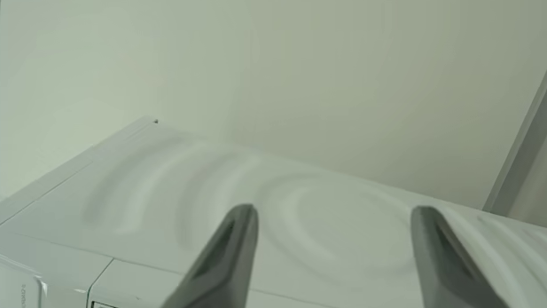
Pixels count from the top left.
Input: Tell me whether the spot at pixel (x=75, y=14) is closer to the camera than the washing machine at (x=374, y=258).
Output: no
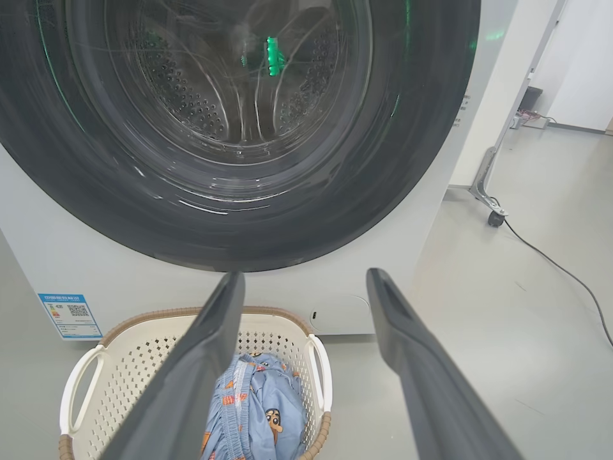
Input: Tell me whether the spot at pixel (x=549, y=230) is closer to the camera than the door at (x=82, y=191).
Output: no
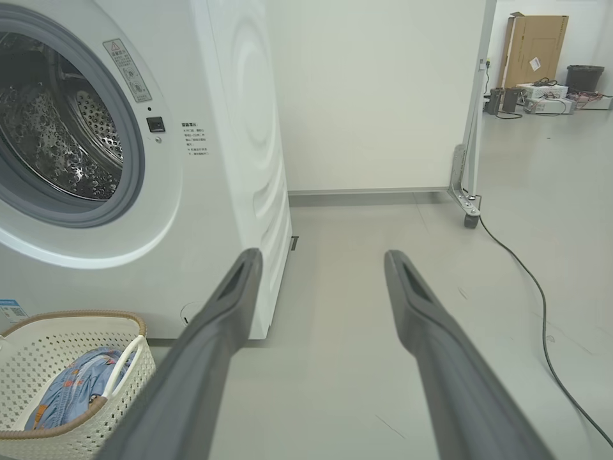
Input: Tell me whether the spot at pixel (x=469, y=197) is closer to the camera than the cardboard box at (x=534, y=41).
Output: yes
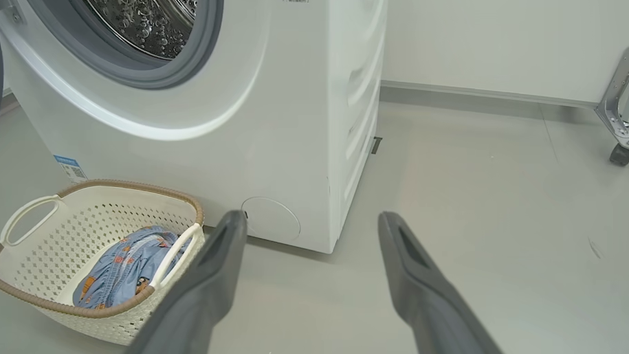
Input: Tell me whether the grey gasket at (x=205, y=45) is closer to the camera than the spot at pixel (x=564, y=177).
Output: yes
